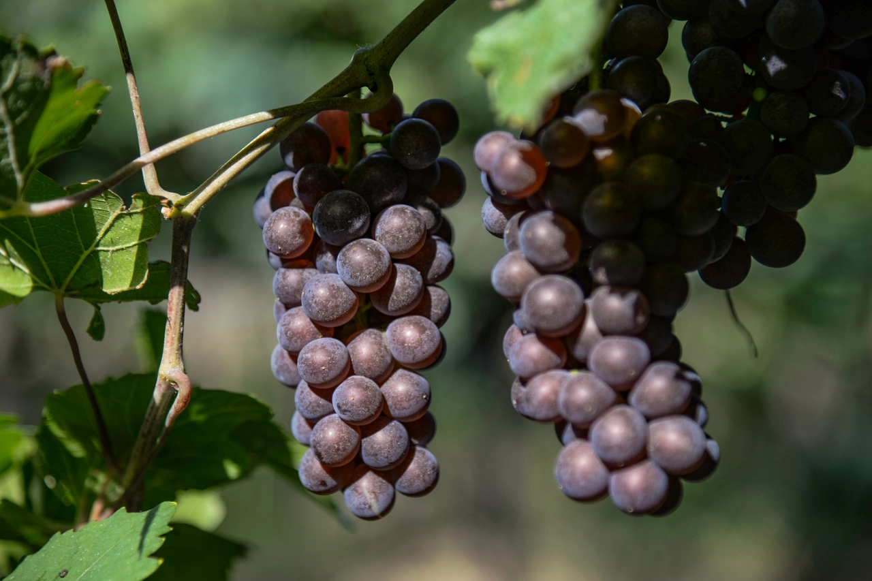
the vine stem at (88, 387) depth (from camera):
31 centimeters
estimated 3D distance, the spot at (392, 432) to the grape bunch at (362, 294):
5 centimeters
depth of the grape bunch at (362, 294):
29 centimeters
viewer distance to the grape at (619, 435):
23 centimeters
